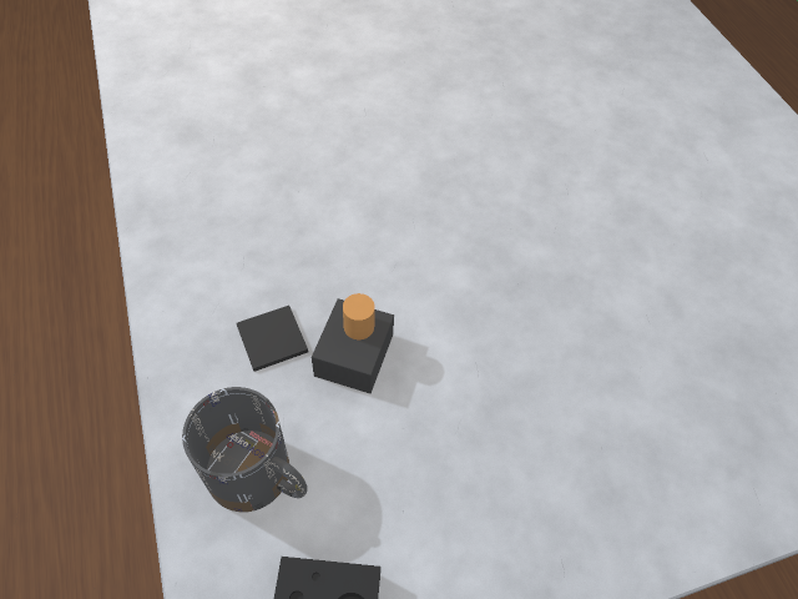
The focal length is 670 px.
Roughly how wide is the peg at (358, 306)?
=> Around 3.0 centimeters
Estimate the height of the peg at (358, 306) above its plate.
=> Around 3.6 centimeters
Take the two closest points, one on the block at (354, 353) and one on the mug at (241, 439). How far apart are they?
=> Around 7.4 centimeters
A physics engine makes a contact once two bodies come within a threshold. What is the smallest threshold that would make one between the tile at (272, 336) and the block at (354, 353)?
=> Around 1.5 centimeters
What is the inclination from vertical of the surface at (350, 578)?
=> Around 90 degrees
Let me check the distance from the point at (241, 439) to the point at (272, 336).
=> Around 11.5 centimeters
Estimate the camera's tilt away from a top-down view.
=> Around 34 degrees
